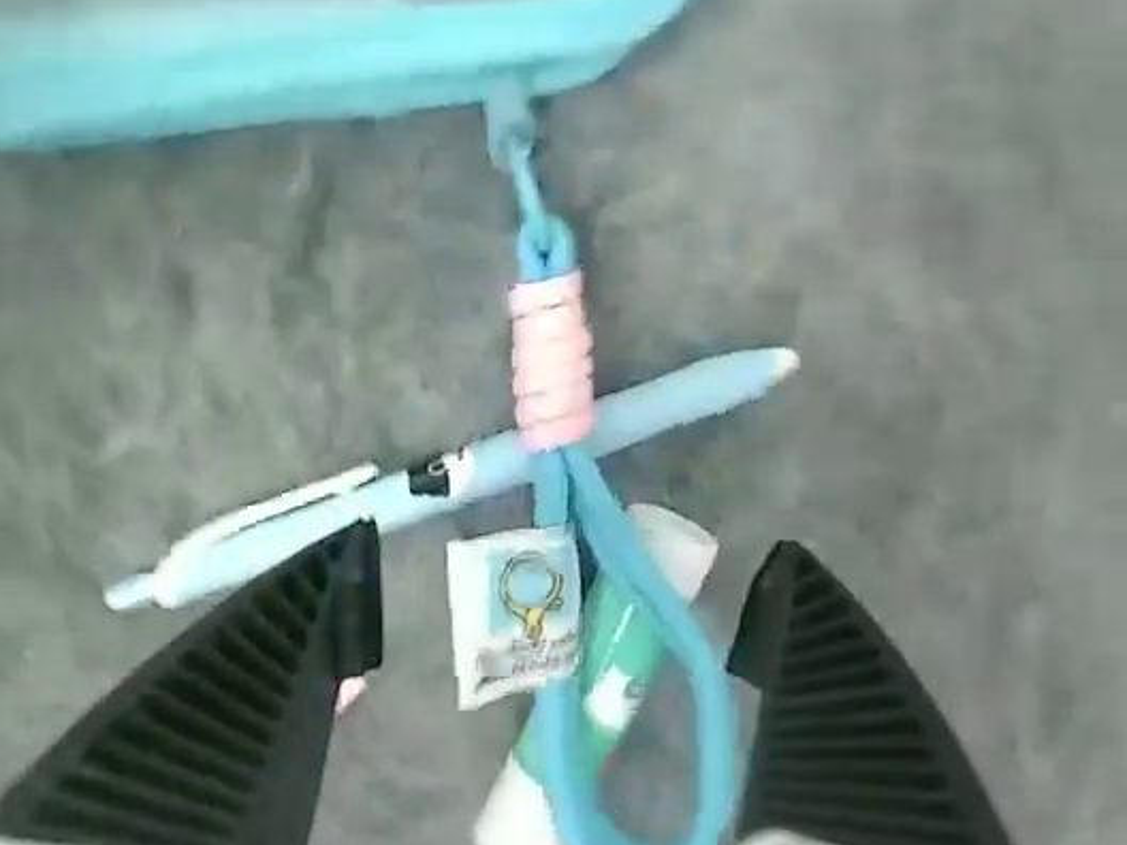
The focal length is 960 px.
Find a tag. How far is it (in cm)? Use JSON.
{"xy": [519, 619], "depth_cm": 18.6}
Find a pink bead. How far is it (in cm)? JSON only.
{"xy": [551, 363], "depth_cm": 17.8}
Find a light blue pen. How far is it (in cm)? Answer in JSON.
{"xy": [466, 470], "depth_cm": 19.5}
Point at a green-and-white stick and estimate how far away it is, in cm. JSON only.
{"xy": [594, 726], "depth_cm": 19.7}
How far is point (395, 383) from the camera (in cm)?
19.5
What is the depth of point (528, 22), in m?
0.17
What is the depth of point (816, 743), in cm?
9.1
